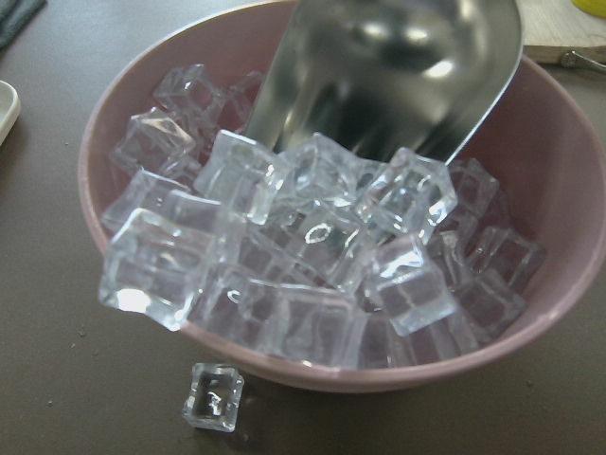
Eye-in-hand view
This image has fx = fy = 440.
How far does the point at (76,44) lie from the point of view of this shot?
37.3 cm
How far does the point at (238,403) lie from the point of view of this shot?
20.4 cm
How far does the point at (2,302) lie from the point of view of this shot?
23.2 cm
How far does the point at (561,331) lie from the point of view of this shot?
23.0 cm
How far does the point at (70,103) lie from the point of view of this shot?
32.7 cm
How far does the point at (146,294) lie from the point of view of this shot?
12.2 cm
